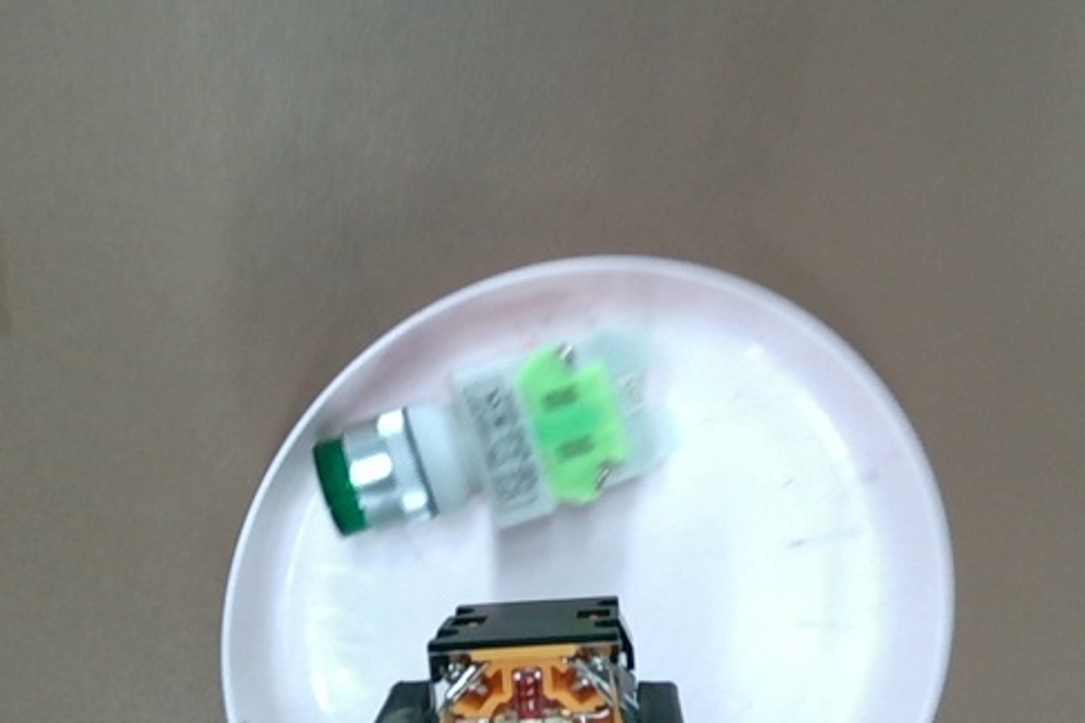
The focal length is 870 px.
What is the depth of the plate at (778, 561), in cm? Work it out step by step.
True span: about 17.9 cm
Edges: (246, 517), (947, 552)
Apparent span = sqrt((947 - 246)^2 + (552 - 517)^2) = 702 px
Distance from the camera = focal length * true span / apparent span = 870 * 17.9 / 702 = 22.2 cm
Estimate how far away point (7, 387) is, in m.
0.197
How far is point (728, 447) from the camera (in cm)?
23.2
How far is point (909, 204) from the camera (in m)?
0.242
